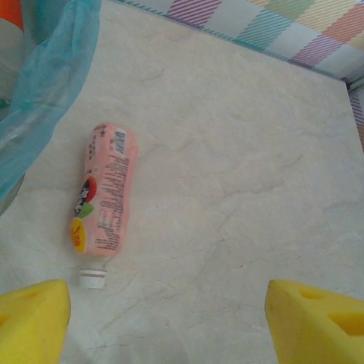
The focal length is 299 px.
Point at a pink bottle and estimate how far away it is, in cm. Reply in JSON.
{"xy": [106, 190], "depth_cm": 35.7}
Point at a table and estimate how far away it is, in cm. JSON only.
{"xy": [245, 190], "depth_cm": 54.4}
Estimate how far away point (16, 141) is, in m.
0.118
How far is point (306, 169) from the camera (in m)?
0.638
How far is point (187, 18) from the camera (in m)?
0.609
